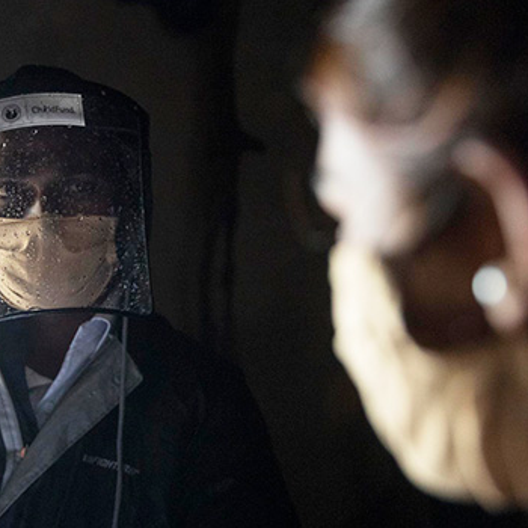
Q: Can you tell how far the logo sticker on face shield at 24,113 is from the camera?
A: Approximately 114.4cm
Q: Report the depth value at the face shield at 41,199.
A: Approximately 113.5cm
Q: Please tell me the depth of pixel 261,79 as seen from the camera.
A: Approximately 122.3cm
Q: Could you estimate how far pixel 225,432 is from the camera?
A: Approximately 112.4cm
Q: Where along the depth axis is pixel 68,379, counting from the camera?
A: Approximately 115.7cm
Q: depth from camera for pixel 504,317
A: Approximately 73.6cm
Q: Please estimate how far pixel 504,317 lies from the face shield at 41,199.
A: Approximately 54.8cm
